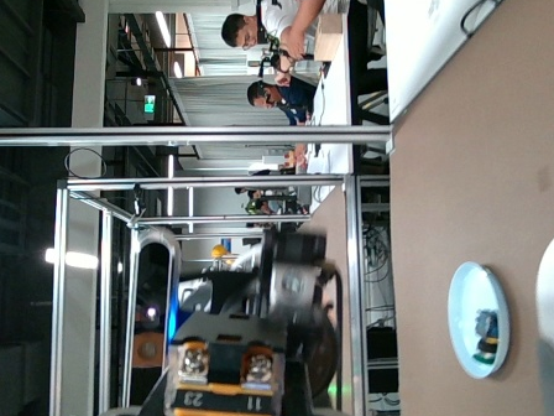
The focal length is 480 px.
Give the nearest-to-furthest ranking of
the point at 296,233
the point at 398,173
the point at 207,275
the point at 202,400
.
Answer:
the point at 202,400
the point at 296,233
the point at 207,275
the point at 398,173

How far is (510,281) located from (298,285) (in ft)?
1.902

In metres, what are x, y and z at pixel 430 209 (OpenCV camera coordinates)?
(0.332, 0.005, 1.039)

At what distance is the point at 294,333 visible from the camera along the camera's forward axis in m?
0.243

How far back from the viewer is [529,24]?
665 mm

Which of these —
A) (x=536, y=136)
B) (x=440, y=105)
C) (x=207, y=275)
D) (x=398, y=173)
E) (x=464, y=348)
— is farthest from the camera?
(x=398, y=173)

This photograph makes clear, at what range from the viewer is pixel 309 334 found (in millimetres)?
245

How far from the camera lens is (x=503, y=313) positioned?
2.315 ft

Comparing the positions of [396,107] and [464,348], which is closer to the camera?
[464,348]

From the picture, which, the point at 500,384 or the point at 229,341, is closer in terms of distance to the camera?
the point at 229,341

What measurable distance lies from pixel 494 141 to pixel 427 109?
0.324 metres

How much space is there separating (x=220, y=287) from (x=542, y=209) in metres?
0.498

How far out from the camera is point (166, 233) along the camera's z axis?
1.093 feet

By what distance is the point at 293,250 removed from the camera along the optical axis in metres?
0.254

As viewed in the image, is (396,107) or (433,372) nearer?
(433,372)

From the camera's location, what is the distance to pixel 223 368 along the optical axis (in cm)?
11.7

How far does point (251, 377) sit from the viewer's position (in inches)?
4.60

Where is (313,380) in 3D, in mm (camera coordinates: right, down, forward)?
(20, 96, 264)

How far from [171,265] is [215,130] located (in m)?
0.996

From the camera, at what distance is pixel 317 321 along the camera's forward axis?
0.814 feet

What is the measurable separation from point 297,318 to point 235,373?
0.415ft

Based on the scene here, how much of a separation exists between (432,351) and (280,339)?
99.6 centimetres

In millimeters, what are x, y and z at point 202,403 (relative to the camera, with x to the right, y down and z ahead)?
(-18, 46, 111)
